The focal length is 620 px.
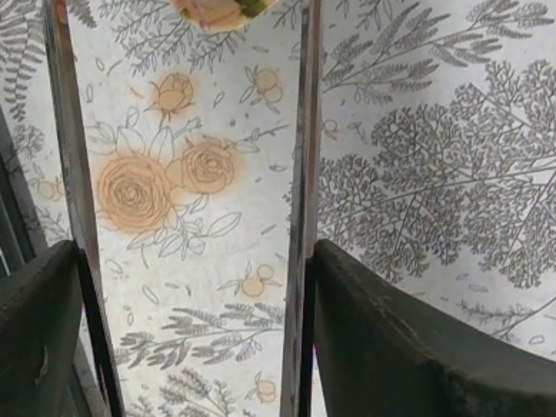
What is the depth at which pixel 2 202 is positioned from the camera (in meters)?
0.29

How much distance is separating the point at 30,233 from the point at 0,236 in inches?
0.88

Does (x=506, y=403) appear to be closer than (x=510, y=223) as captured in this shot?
Yes

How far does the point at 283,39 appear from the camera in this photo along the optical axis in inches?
11.00

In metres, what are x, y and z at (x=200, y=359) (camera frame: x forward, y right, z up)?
(0.339, -0.043, -0.082)

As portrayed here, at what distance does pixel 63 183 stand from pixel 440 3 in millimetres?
199

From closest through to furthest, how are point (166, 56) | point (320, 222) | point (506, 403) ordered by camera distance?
point (506, 403)
point (166, 56)
point (320, 222)

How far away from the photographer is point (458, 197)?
0.981 feet

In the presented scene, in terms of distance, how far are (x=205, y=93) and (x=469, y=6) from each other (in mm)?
122

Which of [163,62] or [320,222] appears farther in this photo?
[320,222]

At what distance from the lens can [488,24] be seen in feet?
0.89

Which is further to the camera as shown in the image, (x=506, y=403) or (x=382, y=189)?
(x=382, y=189)

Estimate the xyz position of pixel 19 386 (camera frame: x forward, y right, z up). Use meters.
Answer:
(0.093, -0.040, -0.028)

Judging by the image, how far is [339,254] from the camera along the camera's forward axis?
131 millimetres

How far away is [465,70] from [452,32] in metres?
0.02

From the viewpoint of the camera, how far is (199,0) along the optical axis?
0.27 meters

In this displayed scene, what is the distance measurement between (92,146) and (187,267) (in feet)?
0.26

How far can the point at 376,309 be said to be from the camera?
10.0cm

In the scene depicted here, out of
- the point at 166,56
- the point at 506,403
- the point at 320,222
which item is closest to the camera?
the point at 506,403

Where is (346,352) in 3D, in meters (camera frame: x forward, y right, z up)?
(0.113, 0.012, -0.025)

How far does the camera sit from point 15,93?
29.6 centimetres

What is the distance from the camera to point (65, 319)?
0.403 feet

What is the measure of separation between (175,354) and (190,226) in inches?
3.02
